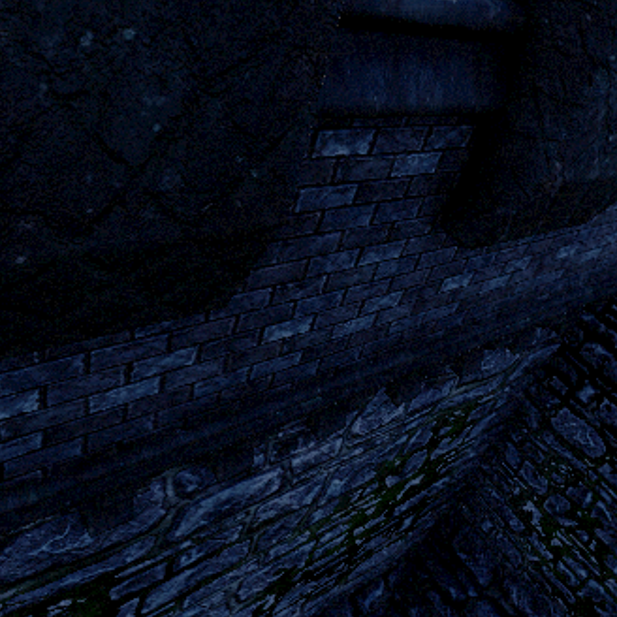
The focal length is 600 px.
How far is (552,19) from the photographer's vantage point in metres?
2.83

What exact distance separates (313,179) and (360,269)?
87 cm

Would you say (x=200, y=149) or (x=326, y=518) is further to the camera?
(x=326, y=518)

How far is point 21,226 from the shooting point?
1585 millimetres

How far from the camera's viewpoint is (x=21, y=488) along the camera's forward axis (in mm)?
3127

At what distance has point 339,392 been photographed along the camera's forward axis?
15.3ft

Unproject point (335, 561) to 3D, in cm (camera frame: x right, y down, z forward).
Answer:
(44, 378, 922)

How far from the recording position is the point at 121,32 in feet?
4.57

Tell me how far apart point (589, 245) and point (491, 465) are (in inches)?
234

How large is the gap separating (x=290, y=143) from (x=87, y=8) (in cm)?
73

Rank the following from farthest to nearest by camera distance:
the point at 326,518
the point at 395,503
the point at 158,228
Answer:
the point at 395,503
the point at 326,518
the point at 158,228

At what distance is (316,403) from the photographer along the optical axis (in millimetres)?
4540

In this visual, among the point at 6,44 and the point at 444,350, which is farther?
the point at 444,350

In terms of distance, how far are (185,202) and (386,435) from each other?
5.66m

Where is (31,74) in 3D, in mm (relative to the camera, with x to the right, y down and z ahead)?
(-609, -521, 1351)

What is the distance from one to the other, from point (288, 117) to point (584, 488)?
891 centimetres

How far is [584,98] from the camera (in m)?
2.79

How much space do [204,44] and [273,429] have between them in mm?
3350

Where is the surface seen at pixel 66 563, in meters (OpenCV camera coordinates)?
(-1.83, 1.94, 4.85)

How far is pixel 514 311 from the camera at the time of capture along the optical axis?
5410 millimetres

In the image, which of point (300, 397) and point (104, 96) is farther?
point (300, 397)

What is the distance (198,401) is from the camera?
11.5ft

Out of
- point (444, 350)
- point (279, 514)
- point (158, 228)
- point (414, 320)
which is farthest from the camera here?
point (279, 514)
